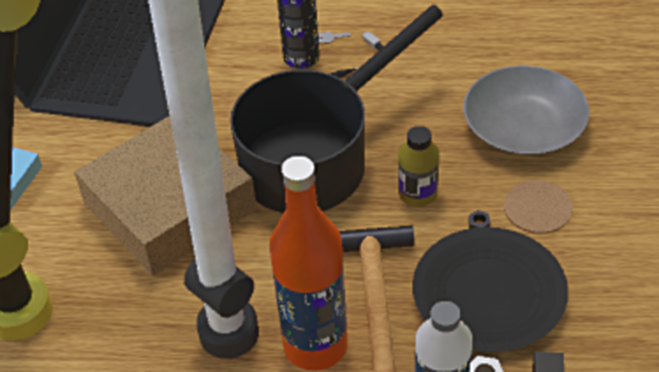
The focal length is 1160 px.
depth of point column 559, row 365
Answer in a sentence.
I'd say 127 cm.
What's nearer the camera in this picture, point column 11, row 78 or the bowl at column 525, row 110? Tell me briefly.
Point column 11, row 78, I think.
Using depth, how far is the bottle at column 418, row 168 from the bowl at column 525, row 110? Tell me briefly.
roughly 24 cm
